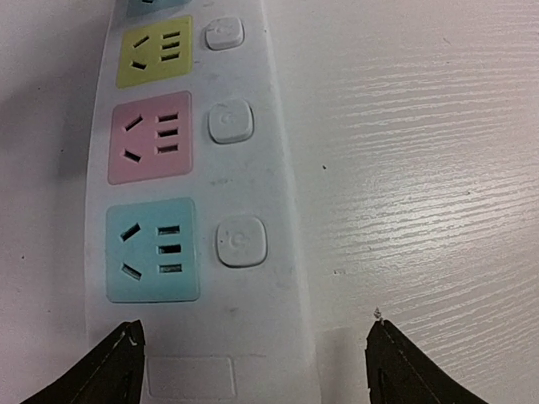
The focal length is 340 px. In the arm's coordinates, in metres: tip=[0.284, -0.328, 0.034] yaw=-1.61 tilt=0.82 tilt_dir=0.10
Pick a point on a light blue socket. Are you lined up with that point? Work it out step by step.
Light blue socket: pixel (142, 231)
Where the gripper would land if it went straight down: (255, 343)
Gap right in the picture ≈ -0.037 m
Gap up in the picture ≈ 0.035 m
Picture right, in the arm's axes = (cos(yaw), sin(yaw)) = (cos(-1.61), sin(-1.61)) = (-0.039, -0.999)
Picture up, in the arm's axes = (-sin(yaw), cos(yaw)) = (0.999, -0.039)
Move = gap right * picture right + gap up * picture up = -0.037 * (-0.039, -0.999) + 0.035 * (0.999, -0.039) = (0.036, 0.036) m
Target = tip + move = (0.284, -0.328) + (0.036, 0.036) = (0.320, -0.292) m
Length of the move = sqrt(0.036^2 + 0.036^2) = 0.051 m
Lined up (within 0.02 m)? 0.051 >= 0.02, so no
